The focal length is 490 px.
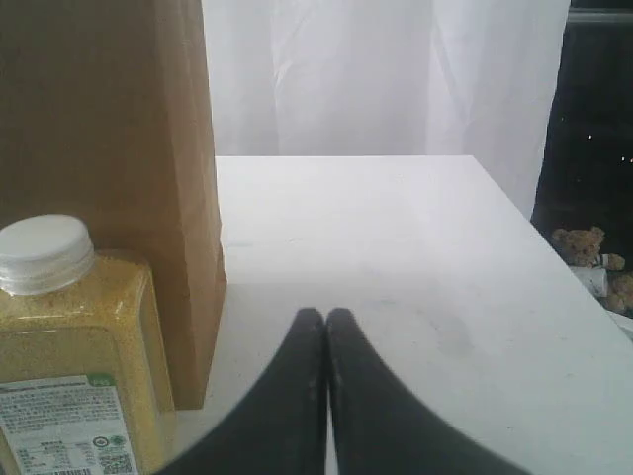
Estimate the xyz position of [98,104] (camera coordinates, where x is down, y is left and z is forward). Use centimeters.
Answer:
(-5.3, 10.2, 23.2)

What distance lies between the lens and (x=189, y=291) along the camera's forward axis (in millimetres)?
285

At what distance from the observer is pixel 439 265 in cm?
47.6

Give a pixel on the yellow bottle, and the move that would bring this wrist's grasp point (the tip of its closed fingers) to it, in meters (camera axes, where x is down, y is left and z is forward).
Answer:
(73,367), offset (0.038, 0.116, 0.113)

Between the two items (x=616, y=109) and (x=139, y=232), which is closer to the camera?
(x=139, y=232)

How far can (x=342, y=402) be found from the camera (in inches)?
3.20

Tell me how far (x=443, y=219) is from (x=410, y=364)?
24.0 cm

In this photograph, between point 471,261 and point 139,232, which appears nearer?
point 139,232

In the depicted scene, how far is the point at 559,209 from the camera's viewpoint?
1.494 m

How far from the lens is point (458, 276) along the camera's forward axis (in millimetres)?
460

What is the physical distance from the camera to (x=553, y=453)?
29.7 centimetres

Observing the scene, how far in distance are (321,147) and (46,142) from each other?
602 mm

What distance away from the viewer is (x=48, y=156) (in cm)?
23.9

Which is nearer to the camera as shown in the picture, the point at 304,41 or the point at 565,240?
the point at 304,41

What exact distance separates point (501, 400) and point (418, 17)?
559mm

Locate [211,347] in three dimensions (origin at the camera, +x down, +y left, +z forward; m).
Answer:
(0.096, 0.077, 0.359)

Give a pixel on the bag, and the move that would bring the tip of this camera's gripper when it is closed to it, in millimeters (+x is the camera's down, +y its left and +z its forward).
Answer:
(109, 147), offset (-68, 103, 121)

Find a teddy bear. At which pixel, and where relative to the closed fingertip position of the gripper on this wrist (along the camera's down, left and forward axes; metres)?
[585,248], offset (0.066, -0.837, 1.411)

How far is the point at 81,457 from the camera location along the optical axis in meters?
0.265
